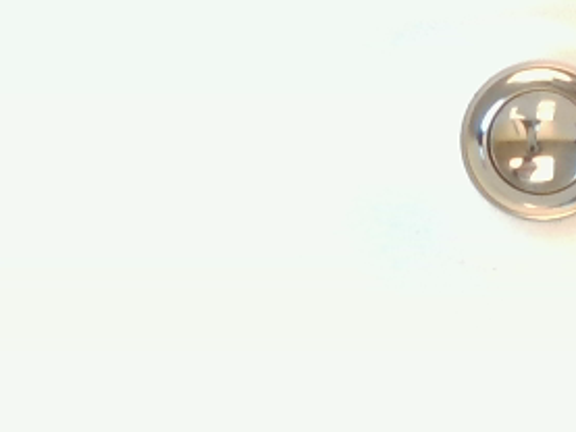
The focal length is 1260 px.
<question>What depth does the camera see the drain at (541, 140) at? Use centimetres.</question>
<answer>39.2 cm</answer>
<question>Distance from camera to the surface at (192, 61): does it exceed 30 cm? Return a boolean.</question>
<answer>true</answer>
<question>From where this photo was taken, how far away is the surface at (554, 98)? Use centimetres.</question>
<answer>39.3 cm</answer>
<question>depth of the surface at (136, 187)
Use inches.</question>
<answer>15.8 in</answer>
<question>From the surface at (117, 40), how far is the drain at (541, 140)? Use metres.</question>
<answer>0.138 m</answer>
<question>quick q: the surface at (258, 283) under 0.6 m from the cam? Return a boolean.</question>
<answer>true</answer>
